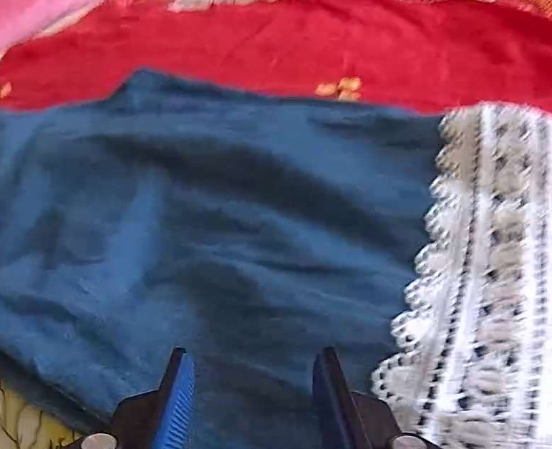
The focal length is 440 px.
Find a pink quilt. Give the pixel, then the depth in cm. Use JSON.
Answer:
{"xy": [13, 8], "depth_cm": 66.9}

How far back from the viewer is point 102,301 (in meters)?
0.183

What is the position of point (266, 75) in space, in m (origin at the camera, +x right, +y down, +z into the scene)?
(-0.006, -0.115, 0.329)

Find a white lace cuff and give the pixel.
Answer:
[493,266]

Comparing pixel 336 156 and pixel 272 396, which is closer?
pixel 272 396

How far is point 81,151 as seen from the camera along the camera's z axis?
9.95 inches

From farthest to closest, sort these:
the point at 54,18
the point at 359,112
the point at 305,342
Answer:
1. the point at 54,18
2. the point at 359,112
3. the point at 305,342

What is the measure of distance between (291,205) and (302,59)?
191 mm

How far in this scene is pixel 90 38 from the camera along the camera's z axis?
0.461m

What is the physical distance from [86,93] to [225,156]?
225 mm

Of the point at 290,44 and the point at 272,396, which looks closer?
the point at 272,396

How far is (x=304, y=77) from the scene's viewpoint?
31.9cm

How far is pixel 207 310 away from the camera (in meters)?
0.173

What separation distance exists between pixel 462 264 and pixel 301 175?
0.270 ft

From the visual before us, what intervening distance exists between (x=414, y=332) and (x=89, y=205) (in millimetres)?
174

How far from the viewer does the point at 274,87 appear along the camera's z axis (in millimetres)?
312

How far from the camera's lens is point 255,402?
0.471 feet

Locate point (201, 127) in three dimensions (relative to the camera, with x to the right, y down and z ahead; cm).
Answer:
(-4.2, -5.6, 24.4)

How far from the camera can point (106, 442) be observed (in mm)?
72
